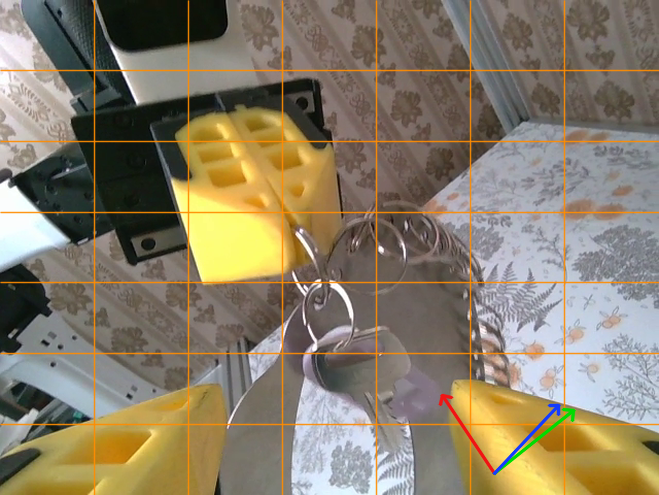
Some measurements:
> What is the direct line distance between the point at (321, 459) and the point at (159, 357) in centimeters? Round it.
around 47cm
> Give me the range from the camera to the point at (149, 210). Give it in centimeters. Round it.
around 16cm
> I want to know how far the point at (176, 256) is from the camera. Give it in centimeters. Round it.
around 75cm
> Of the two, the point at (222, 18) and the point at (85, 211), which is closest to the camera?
the point at (222, 18)
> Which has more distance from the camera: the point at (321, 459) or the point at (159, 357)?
the point at (159, 357)
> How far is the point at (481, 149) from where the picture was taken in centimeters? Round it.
around 85cm
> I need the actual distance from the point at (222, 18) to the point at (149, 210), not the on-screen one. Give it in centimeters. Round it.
around 8cm
